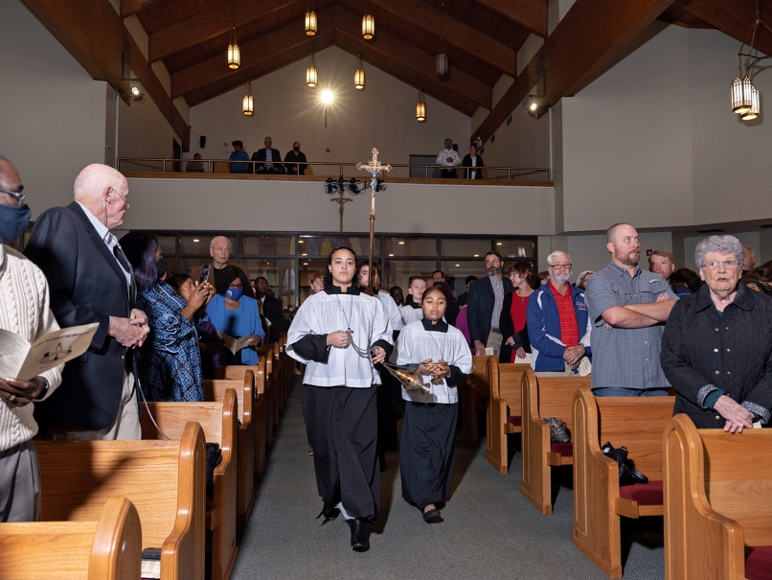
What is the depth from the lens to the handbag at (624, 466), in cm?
332.0
